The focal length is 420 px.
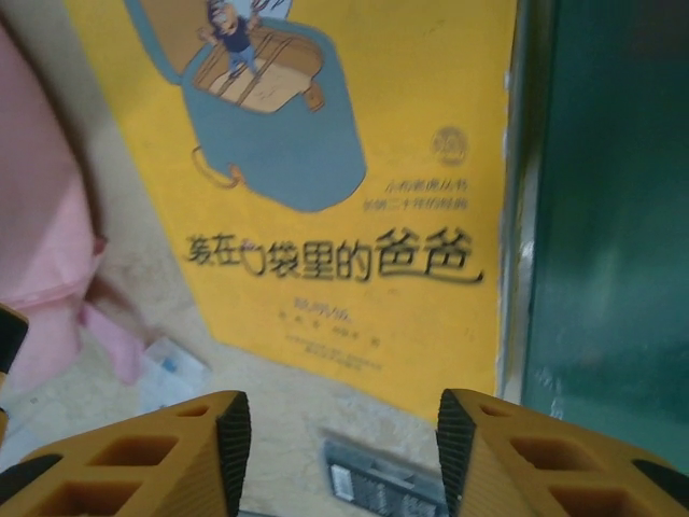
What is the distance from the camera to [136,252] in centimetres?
22.1

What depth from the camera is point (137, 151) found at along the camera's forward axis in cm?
17.1

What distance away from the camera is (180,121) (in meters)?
0.15

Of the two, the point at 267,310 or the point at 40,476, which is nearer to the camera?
the point at 40,476

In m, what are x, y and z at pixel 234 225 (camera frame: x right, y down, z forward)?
(-0.044, -0.012, 0.165)

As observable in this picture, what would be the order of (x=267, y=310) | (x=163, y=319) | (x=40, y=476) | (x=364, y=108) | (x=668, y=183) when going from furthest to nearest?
(x=163, y=319) → (x=267, y=310) → (x=364, y=108) → (x=668, y=183) → (x=40, y=476)

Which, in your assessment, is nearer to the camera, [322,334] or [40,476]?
[40,476]

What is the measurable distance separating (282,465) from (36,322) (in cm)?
18.2

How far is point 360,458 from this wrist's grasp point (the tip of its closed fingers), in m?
0.16

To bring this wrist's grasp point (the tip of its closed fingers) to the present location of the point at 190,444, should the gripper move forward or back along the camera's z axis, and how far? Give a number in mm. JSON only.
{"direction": "back", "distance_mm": 26}

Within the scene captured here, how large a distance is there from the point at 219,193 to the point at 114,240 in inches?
3.91

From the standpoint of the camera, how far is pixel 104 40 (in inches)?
5.69

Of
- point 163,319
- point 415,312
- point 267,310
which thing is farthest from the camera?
point 163,319

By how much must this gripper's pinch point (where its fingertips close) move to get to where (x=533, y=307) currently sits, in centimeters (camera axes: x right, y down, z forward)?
(5.2, -2.1, 2.6)

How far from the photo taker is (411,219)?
126 mm

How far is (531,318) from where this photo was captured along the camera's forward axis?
0.399ft

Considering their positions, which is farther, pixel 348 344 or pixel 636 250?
pixel 348 344

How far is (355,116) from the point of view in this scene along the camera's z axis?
0.12 metres

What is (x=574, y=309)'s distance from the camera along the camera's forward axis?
0.11m

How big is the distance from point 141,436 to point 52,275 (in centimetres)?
18.4

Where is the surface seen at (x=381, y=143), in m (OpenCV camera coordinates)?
(0.010, -0.032, 0.118)

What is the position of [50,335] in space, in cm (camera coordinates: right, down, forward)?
(-16.4, 4.3, 23.0)

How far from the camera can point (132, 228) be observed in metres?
0.21

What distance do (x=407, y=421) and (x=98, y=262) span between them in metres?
0.19

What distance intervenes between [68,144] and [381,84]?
163 mm

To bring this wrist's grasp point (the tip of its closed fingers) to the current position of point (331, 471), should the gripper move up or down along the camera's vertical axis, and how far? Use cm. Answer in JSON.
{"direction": "down", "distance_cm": 9.4}

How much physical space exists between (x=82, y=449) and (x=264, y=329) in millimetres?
130
